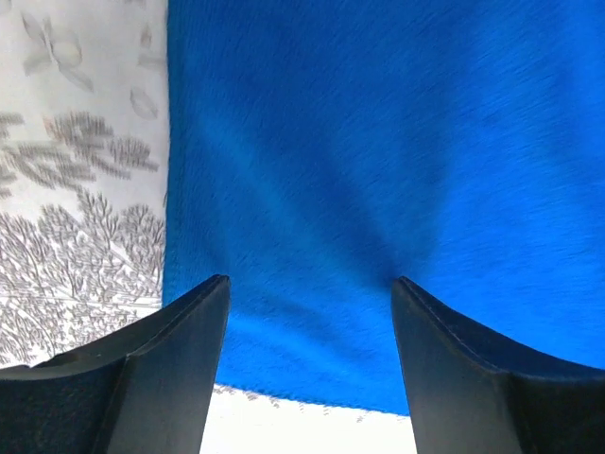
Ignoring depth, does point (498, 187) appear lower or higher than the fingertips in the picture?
Point (498, 187) is higher in the picture.

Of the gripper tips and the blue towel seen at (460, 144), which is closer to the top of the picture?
The blue towel seen at (460, 144) is nearer the top of the picture than the gripper tips.

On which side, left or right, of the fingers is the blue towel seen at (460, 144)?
I'm going with right.

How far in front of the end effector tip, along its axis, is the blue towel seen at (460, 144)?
About 0.023 m, forward only.

